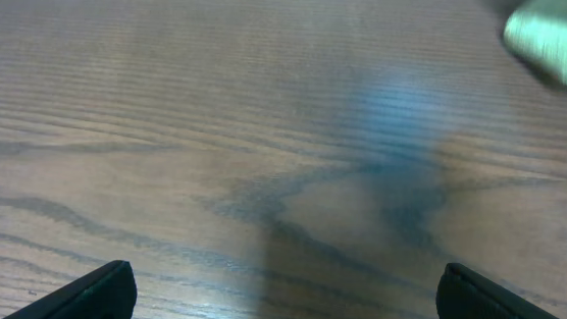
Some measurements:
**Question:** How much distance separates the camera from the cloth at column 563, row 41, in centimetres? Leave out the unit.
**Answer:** 21.7

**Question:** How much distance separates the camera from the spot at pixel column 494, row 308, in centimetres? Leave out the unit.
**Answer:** 7.0

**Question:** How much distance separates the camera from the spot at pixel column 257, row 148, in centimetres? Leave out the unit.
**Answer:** 22.7

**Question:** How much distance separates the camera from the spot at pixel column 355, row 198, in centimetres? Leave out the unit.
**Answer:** 20.9

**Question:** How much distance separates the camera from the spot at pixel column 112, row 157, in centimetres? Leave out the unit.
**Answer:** 23.3

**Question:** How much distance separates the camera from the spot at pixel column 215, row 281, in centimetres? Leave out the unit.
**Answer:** 19.5

